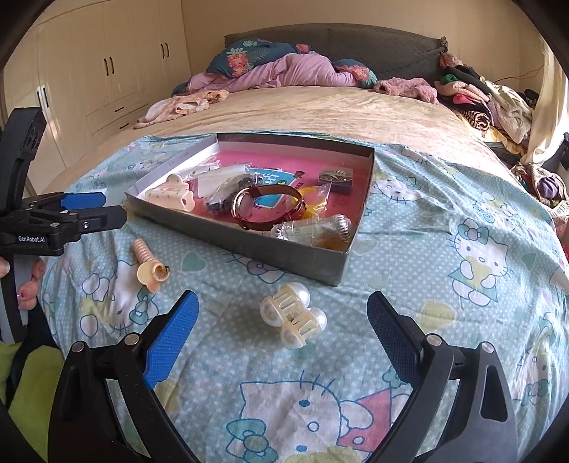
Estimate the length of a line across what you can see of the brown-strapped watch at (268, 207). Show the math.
Actual size: about 7.5 cm
Opposite edges: (231, 211), (305, 205)
Apparent size = sqrt((305 - 231)^2 + (211 - 205)^2) = 74 px
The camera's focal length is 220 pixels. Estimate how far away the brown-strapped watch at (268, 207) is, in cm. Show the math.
Distance = focal length * actual size / apparent size = 220 * 7.5 / 74 = 22.3 cm
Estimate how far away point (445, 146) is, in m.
0.420
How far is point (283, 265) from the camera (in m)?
0.185
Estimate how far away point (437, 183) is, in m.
0.280
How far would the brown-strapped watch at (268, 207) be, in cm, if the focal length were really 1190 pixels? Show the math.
Distance = focal length * actual size / apparent size = 1190 * 7.5 / 74 = 120.6 cm
